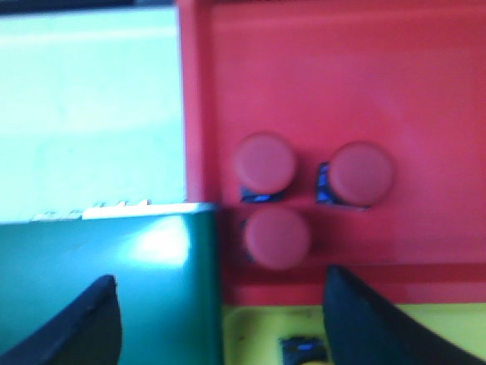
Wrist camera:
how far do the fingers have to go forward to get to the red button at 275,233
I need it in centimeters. 11.2
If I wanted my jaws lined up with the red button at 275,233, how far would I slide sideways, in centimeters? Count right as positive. 3.0
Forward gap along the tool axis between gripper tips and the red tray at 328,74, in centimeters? 23.6
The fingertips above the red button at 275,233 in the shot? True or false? False.
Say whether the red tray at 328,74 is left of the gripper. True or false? False.
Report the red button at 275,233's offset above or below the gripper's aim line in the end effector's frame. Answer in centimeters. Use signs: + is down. 3.4
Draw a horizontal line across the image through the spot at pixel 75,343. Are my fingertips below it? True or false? False.
